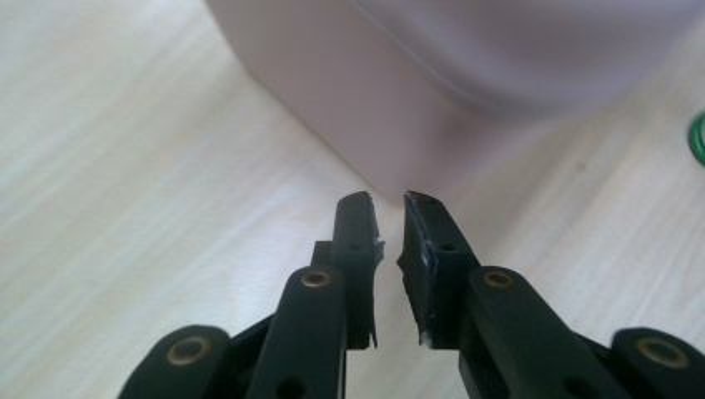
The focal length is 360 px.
The distance from the camera to the spot at x=662, y=87 is 8.2 inches.
The distance between the lens and the spot at x=313, y=195 is 7.4 inches.
From where the picture was taken, the spot at x=389, y=349 is about 6.9 inches away.
Going straight from the spot at x=389, y=349 to the spot at x=82, y=344 covers 5.8 inches.
